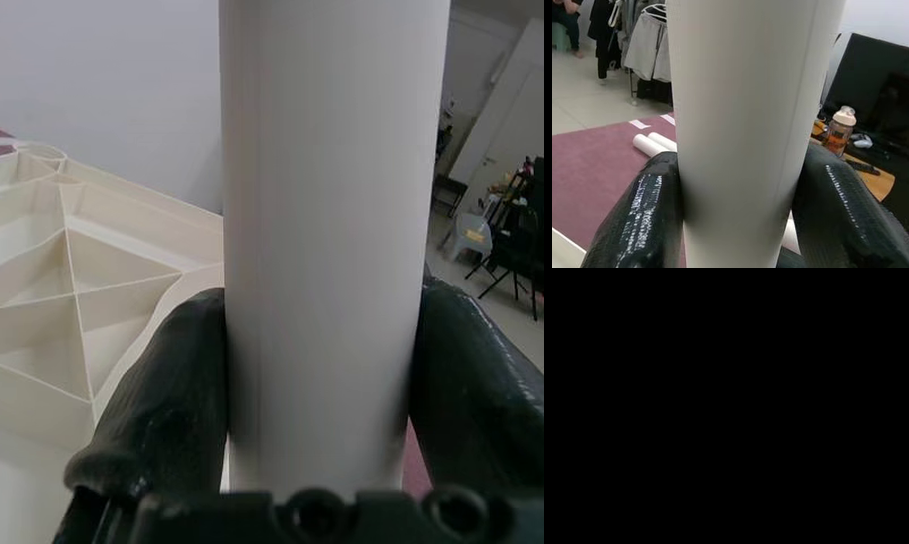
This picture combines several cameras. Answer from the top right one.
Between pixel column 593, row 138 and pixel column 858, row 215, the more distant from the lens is pixel column 593, row 138.
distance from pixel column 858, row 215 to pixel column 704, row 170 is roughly 34 mm
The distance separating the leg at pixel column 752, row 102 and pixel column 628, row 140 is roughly 628 mm.
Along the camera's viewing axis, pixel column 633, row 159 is 592 mm out.
